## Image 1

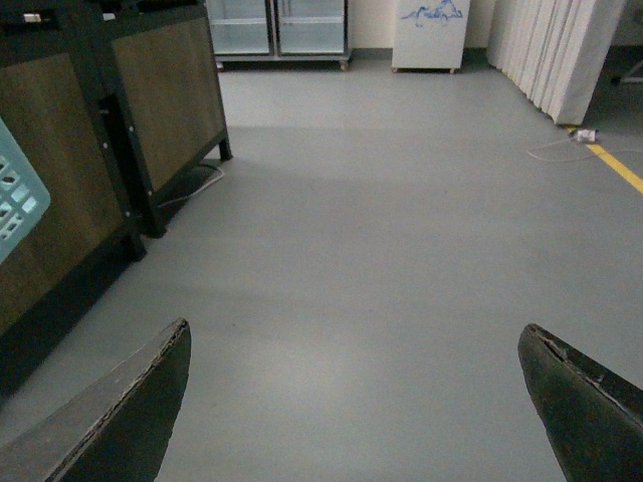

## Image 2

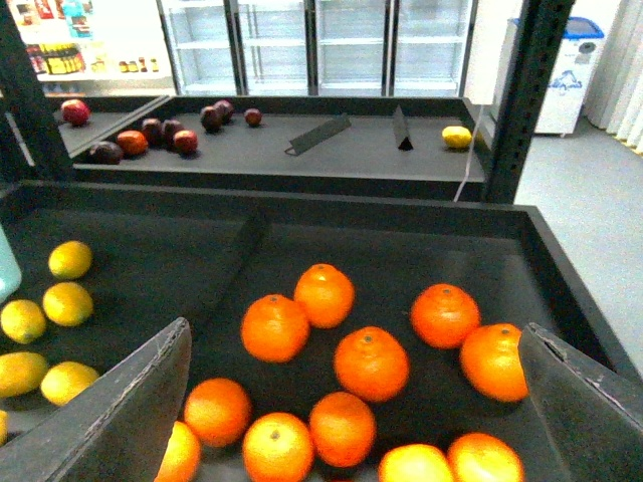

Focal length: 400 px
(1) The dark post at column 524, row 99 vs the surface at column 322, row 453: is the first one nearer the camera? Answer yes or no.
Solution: no
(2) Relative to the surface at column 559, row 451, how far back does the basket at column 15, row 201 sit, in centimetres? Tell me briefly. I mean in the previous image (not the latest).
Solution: Around 45.1 cm deeper.
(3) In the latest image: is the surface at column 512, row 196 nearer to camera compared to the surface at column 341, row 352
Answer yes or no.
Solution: no
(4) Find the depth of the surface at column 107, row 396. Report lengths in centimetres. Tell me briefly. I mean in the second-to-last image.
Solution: About 7.0 cm.
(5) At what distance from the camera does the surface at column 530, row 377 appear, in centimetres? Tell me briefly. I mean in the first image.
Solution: Roughly 9.5 cm from the viewpoint.
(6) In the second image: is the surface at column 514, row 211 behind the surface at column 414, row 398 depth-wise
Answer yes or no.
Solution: yes
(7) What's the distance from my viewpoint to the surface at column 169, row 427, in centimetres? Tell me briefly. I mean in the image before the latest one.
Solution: Approximately 8.7 cm.
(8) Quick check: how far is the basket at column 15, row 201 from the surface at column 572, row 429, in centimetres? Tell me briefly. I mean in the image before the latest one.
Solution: It comes to 65.9 cm.
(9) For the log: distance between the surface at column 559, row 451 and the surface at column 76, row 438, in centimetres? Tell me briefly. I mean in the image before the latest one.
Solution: Somewhere around 9.3 cm.
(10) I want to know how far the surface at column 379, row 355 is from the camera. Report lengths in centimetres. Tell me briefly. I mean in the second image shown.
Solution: About 49.3 cm from the camera.
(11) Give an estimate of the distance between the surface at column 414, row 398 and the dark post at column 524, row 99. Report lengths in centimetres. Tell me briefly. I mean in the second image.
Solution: Best guess: 56.3 cm.
